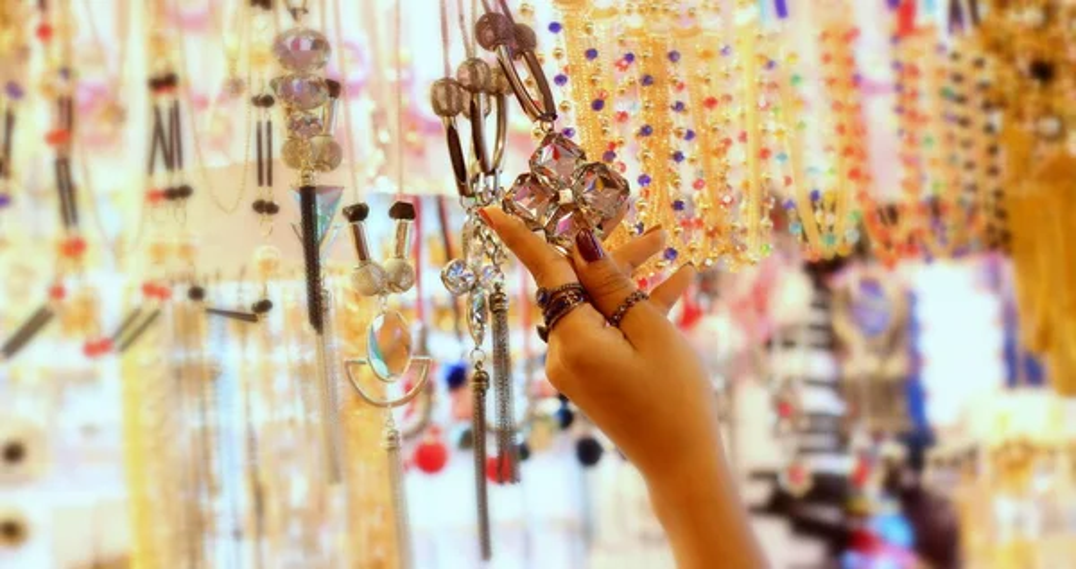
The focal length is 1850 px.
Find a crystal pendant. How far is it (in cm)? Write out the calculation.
Location: (388, 345)
Edges: (388, 313), (390, 377)
Span in the image = √((390 - 388)² + (377 - 313)²) = 64 px
Actual span ≈ 3.1 cm
Depth = focal length × actual span / span in the image = 1850 × 3.1 / 64 = 89.6 cm
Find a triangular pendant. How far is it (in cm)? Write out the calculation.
Location: (321, 210)
Edges: (318, 245), (330, 185)
Span in the image = √((330 - 318)² + (245 - 185)²) = 61 px
Actual span ≈ 3.0 cm
Depth = focal length × actual span / span in the image = 1850 × 3.0 / 61 = 91.0 cm
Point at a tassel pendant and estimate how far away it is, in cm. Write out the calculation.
Location: (481, 458)
Edges: (477, 361), (486, 560)
Span in the image = √((486 - 477)² + (560 - 361)²) = 199 px
Actual span ≈ 9.5 cm
Depth = focal length × actual span / span in the image = 1850 × 9.5 / 199 = 88.3 cm
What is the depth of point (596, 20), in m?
1.042
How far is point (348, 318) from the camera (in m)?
1.097
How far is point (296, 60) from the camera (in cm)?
86.8
